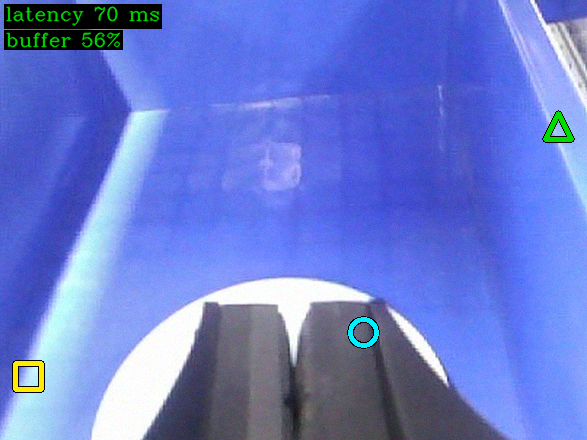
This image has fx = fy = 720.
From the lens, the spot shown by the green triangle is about 12 in away.
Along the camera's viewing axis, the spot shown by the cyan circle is 4 in out.
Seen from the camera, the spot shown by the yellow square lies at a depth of 18 in.
